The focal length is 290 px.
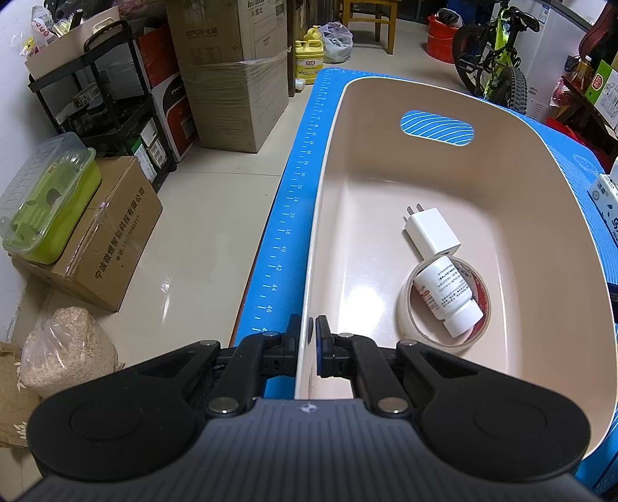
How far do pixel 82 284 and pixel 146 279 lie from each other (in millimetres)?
216

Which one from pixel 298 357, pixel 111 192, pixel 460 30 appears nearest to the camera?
pixel 298 357

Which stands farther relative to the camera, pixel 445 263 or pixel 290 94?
pixel 290 94

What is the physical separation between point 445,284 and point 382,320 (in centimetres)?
5.8

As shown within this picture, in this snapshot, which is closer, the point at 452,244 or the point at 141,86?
the point at 452,244

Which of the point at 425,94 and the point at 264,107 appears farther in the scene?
the point at 264,107

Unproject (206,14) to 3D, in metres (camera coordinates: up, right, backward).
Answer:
(0.649, -0.284, -0.545)

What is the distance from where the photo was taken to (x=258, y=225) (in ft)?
2.734

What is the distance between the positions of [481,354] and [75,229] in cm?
81.6

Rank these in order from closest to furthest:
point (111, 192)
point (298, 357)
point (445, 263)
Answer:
1. point (298, 357)
2. point (445, 263)
3. point (111, 192)

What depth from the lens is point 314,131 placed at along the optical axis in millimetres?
349

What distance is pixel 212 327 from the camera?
2.216 feet

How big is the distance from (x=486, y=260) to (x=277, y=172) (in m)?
0.798

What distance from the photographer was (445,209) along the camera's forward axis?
288 millimetres

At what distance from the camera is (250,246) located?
2.609 feet

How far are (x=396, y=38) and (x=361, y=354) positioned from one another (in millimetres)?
2537

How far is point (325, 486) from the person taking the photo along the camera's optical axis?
35 mm

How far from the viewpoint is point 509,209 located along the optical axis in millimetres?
250

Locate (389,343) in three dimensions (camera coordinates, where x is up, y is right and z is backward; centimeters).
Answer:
(-7.2, 6.3, -21.4)

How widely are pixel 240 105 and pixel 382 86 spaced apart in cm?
73.7

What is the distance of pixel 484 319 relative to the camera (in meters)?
0.200

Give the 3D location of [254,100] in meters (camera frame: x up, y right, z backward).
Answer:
(0.490, -0.180, -0.827)

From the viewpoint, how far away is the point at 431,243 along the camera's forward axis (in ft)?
0.776
